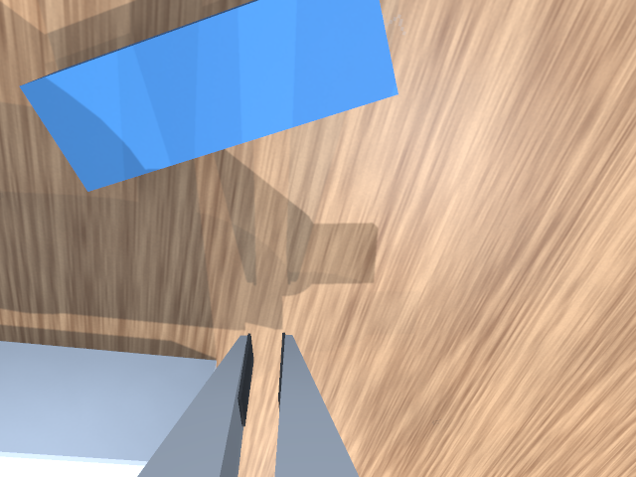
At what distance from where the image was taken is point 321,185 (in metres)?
0.118

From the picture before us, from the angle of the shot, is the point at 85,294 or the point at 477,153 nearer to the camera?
the point at 477,153

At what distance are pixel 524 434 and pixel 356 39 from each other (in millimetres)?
172

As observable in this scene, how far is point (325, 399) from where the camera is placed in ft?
0.541

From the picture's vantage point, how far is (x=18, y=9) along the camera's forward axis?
94 mm

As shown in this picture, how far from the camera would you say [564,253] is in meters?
0.132

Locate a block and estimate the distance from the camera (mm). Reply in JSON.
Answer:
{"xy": [214, 85], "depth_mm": 88}

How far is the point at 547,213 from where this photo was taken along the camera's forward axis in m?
0.125

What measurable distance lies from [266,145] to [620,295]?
12.3 cm

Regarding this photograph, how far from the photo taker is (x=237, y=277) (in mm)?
134

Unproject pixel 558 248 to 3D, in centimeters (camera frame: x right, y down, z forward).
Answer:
(7.3, 0.3, 13.1)

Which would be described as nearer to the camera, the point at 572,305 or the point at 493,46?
the point at 493,46

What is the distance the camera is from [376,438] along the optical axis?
0.179 meters

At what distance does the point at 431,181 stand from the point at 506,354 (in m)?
0.076

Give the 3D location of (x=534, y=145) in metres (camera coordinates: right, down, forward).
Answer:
(0.057, -0.024, 0.114)

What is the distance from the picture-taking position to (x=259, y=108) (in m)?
0.091

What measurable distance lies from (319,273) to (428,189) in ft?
0.135

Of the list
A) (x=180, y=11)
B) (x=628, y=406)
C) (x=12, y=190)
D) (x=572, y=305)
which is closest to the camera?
(x=180, y=11)
